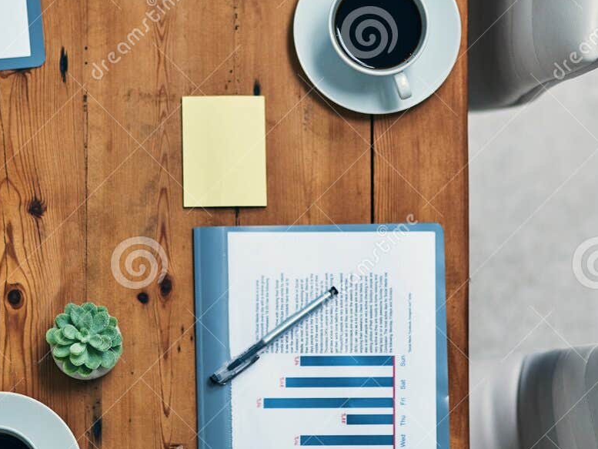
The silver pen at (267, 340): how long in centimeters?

Roughly 13.6 centimeters

